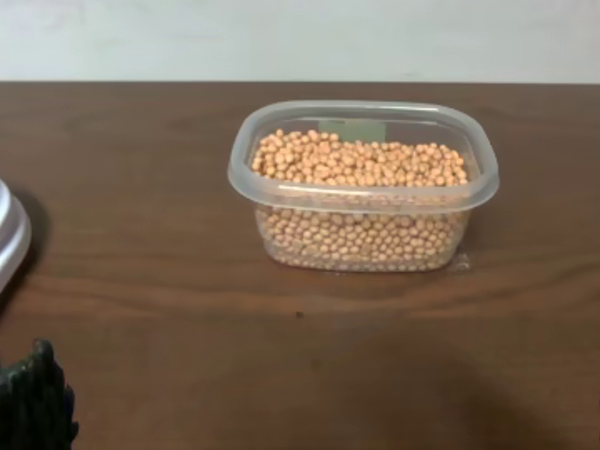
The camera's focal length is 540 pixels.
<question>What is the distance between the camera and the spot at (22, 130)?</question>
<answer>Close to 51.6 centimeters.</answer>
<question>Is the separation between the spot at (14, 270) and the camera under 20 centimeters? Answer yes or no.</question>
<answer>No.</answer>
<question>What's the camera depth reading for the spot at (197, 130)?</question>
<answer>About 50.9 centimeters.</answer>
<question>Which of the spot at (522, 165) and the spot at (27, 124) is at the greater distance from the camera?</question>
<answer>The spot at (27, 124) sits farther back.</answer>
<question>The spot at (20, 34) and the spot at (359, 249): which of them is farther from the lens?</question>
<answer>My answer is the spot at (20, 34).</answer>
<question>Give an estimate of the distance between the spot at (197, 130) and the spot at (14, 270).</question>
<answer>Roughly 22.1 centimeters.</answer>
